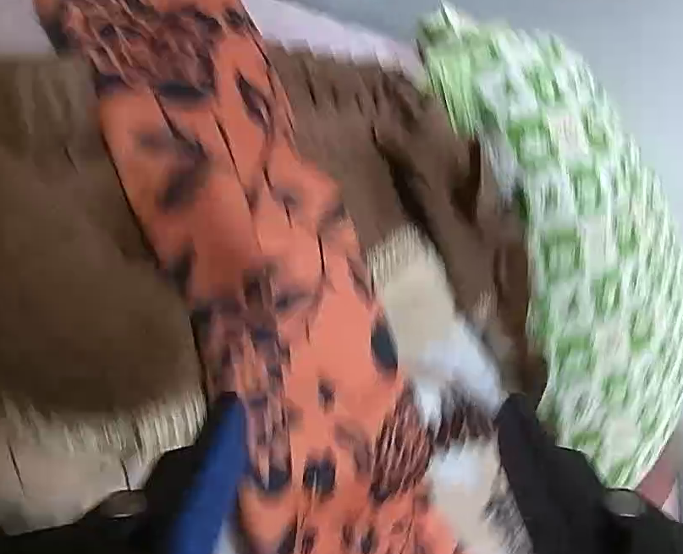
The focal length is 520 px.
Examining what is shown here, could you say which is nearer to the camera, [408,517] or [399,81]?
[408,517]

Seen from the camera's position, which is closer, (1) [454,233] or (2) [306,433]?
(2) [306,433]

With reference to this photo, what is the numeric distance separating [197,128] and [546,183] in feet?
1.062

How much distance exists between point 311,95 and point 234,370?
0.176m

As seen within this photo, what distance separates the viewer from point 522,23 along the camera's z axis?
753 mm

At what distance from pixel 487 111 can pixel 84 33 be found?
33.4 centimetres

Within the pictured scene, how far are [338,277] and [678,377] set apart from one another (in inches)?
17.83

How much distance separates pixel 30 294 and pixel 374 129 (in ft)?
0.888

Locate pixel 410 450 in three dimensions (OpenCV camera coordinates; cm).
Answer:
(3.8, 9.9, 28.2)

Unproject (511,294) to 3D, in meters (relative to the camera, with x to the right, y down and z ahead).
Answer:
(0.133, 0.014, 0.391)

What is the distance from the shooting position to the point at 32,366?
11.0 cm

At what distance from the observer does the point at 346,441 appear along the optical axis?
0.233 metres

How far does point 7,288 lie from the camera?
102 mm

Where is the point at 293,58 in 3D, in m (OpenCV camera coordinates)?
(-0.027, -0.120, 0.267)

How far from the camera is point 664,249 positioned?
473 mm

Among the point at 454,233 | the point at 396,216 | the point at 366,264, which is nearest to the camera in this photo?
the point at 366,264

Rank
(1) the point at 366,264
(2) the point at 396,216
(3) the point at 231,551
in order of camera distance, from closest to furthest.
(3) the point at 231,551 < (1) the point at 366,264 < (2) the point at 396,216

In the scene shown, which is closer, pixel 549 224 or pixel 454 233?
pixel 454 233

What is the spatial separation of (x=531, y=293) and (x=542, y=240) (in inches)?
1.82

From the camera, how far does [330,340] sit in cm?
23.7

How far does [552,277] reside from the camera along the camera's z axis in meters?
0.421

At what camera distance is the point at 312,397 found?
22.0 centimetres

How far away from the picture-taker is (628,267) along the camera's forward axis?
43.4 centimetres
